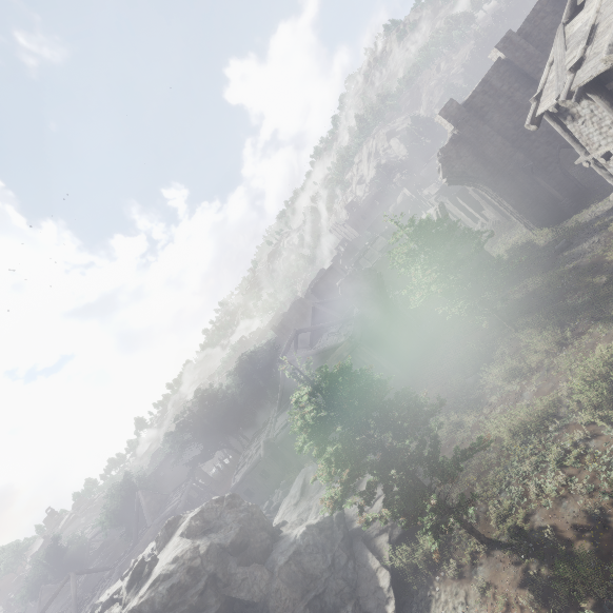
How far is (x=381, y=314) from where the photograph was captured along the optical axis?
26149 mm

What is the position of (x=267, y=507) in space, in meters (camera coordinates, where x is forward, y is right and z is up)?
(24.40, -2.90, -14.64)

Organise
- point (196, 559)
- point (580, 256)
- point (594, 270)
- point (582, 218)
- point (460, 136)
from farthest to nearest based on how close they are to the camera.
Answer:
point (460, 136) → point (582, 218) → point (580, 256) → point (594, 270) → point (196, 559)

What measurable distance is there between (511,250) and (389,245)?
118 ft

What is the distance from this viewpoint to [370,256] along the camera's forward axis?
193 ft

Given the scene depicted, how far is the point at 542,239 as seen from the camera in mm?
24394

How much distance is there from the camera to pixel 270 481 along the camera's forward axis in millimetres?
30367

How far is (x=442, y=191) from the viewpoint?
172 feet

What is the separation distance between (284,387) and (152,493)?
24175 mm

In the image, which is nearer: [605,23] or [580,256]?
[605,23]

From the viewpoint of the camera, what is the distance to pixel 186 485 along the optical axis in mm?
40286

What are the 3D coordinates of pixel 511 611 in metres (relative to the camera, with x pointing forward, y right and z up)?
(8.53, 5.10, -7.62)

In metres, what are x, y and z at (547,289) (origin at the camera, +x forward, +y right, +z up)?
(18.89, 13.15, 0.94)

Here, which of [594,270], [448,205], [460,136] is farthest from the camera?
[448,205]

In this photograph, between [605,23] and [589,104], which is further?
[589,104]

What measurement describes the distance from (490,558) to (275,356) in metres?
37.6

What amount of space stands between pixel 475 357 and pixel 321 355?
997cm

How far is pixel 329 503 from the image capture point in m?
9.46

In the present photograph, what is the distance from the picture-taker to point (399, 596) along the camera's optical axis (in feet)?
37.0

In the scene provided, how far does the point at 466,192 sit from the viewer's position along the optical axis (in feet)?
126

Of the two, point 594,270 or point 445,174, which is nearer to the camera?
point 594,270

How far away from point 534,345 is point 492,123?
17.5 m

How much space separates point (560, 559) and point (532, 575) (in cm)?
88
